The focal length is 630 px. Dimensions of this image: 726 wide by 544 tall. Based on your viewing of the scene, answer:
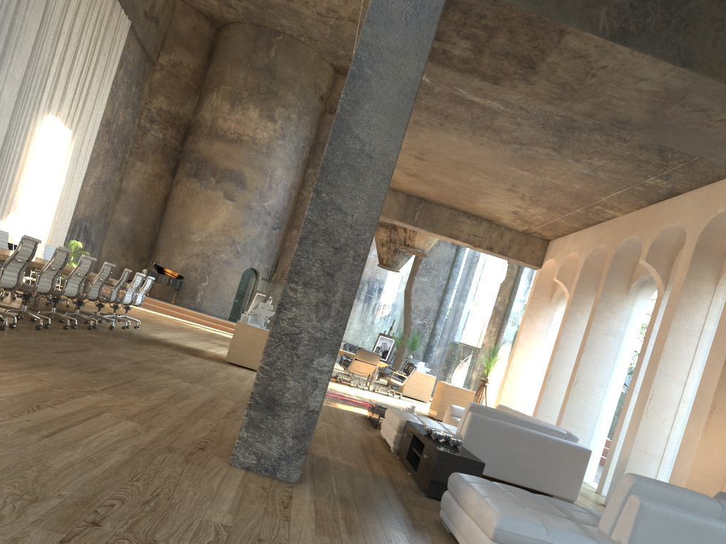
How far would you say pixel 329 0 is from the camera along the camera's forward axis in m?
22.3

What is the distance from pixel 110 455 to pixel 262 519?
94 centimetres

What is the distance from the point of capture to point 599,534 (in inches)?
124

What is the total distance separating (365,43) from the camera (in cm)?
410

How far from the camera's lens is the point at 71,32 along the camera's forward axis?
17.8 metres

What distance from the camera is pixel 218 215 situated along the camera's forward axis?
24938 millimetres

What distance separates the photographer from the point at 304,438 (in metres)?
3.85

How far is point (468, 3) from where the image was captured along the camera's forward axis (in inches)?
172

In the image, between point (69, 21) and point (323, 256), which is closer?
point (323, 256)

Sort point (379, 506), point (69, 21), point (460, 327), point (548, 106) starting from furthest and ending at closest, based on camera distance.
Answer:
point (460, 327)
point (69, 21)
point (548, 106)
point (379, 506)

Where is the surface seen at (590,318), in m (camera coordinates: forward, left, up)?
(9.17, -3.30, -0.67)

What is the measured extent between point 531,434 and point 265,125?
835 inches

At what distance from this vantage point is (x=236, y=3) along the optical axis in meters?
24.6

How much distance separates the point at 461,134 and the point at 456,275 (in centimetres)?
2042

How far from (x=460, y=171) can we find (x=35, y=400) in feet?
23.4

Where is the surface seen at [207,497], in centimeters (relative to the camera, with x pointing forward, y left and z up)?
(303, 77, -111)

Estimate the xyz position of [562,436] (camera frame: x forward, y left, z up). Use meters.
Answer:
(6.48, -2.10, -1.72)

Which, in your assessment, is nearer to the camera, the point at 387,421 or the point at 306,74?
the point at 387,421

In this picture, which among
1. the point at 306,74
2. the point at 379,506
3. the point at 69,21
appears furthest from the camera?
the point at 306,74

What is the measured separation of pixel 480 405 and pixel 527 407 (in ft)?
68.5

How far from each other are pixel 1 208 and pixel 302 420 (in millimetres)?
15474

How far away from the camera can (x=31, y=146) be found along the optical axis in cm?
1712

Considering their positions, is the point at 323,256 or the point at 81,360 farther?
the point at 81,360
